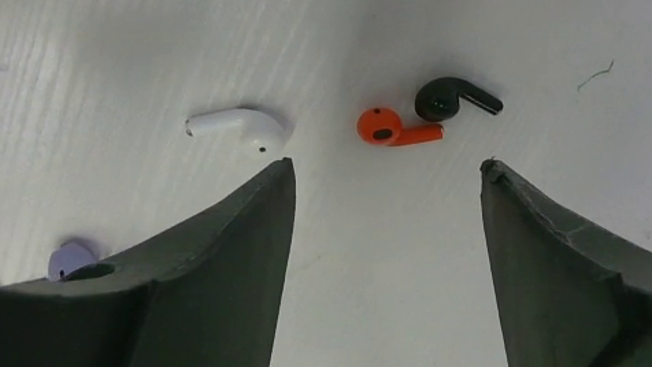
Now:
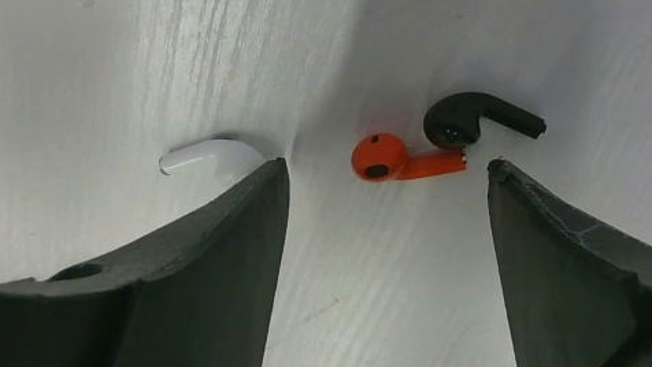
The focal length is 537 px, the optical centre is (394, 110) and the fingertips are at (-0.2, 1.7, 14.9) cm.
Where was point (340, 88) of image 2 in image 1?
[351, 68]
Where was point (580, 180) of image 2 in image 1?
[521, 148]
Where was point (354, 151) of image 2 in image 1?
[359, 119]
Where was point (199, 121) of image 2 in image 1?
[227, 91]
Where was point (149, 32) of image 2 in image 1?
[199, 14]
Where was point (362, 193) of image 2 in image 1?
[363, 154]
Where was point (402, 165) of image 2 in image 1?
[396, 133]
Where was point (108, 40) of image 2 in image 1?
[158, 18]
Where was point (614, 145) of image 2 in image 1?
[546, 123]
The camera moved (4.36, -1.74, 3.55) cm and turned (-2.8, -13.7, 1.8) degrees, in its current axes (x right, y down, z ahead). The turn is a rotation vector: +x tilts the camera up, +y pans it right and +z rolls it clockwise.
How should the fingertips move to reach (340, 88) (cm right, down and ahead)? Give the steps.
Same point in image 1: (351, 68)
Lens distortion: small
Corrected for the turn = (351, 68) rotated by (2.8, 13.7, -1.8) degrees = (479, 40)
Shift in x = 479 - 340 = 139 px
Pixels from centre = 479 - 394 = 85 px
Depth = (focal length * move right - pixels from centre * move ahead) / shift = (537 * 4.36 - 85 * 3.55) / 139 = (2341.32 - 301.75) / 139 = 2039.57 / 139 = 14.7 cm
Right of the camera = (x - centre x) * depth / focal length = (340 - 394) * 14.7 / 537 = -1.5 cm
Down from the camera = (y - centre y) * depth / focal length = (88 - 110) * 14.7 / 537 = -0.6 cm
Offset = (right, down, depth) - fingertips = (-1.5, -0.6, 14.7) - (-0.2, 1.7, 14.9) = (-1.3, -2.3, -0.2) cm
Is that point where the fingertips would close? no
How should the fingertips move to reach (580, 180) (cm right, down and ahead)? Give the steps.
Same point in image 1: (521, 148)
Lens distortion: small
Corrected for the turn = (521, 148) rotated by (2.8, 13.7, -1.8) degrees = (668, 117)
Shift in x = 668 - 580 = 88 px
Pixels from centre = 668 - 394 = 274 px
Depth = (focal length * move right - pixels from centre * move ahead) / shift = (537 * 4.36 - 274 * 3.55) / 88 = (2341.32 - 972.7) / 88 = 1368.62 / 88 = 15.6 cm
Right of the camera = (x - centre x) * depth / focal length = (580 - 394) * 15.6 / 537 = 5.4 cm
Down from the camera = (y - centre y) * depth / focal length = (180 - 110) * 15.6 / 537 = 2.0 cm
Offset = (right, down, depth) - fingertips = (5.4, 2.0, 15.6) - (-0.2, 1.7, 14.9) = (5.6, 0.3, 0.7) cm
Is that point where the fingertips would close? no
